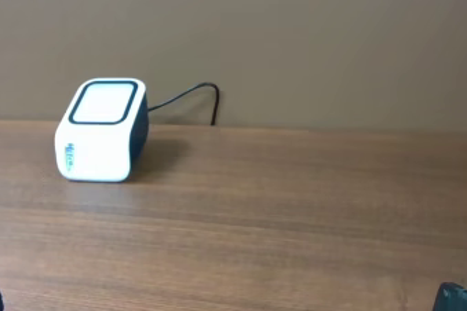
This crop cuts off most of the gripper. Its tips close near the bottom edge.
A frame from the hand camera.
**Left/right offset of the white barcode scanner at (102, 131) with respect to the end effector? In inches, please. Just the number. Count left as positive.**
5.1

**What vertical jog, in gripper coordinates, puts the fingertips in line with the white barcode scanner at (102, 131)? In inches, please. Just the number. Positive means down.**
5.0

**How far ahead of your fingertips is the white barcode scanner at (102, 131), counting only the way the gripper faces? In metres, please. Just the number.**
0.383

